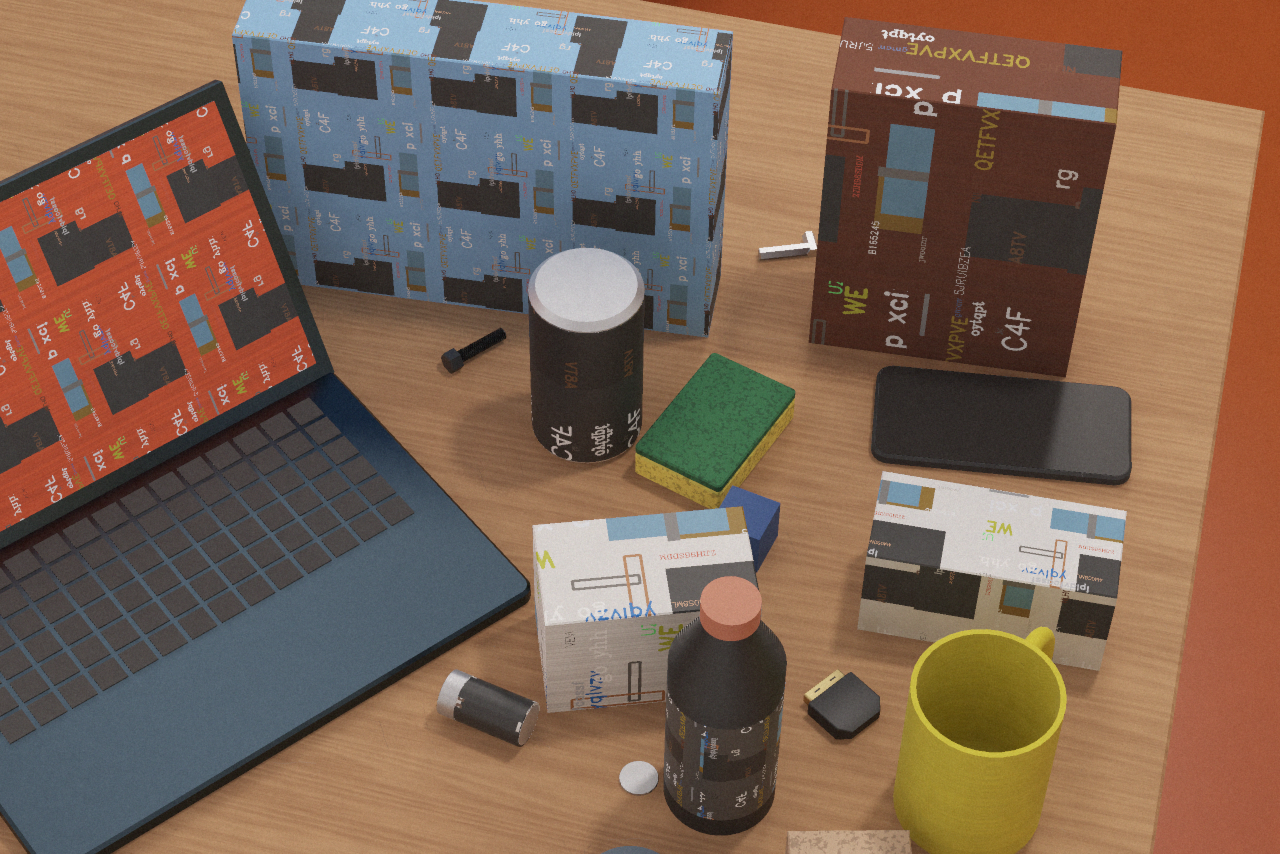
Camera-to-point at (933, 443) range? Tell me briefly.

Close to 156cm.

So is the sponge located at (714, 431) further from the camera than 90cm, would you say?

Yes.

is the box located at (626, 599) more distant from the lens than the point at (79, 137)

No.

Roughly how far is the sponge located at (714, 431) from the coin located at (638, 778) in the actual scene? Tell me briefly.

roughly 23cm

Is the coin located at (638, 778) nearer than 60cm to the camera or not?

No.

